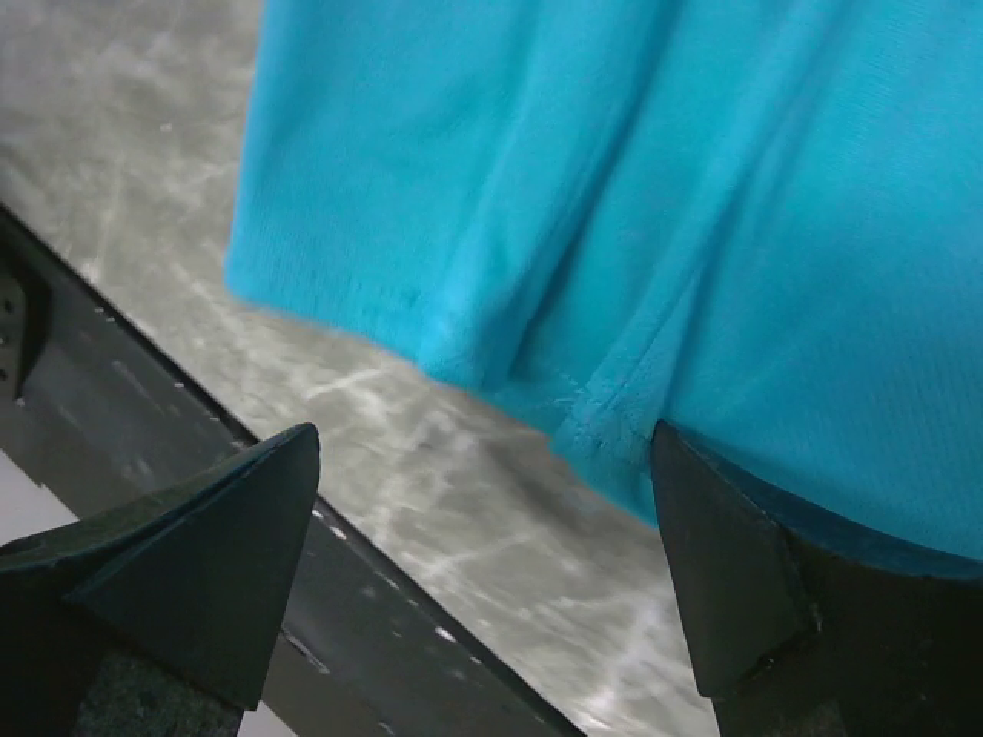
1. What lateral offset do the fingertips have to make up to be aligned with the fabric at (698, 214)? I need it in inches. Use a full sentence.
Lining my fingers up with the fabric at (698, 214) takes a sideways move of 1.8 inches right.
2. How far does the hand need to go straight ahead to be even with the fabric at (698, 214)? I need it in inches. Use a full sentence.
In the pointing direction, the distance still to close between the jaws and the fabric at (698, 214) is 1.0 inches.
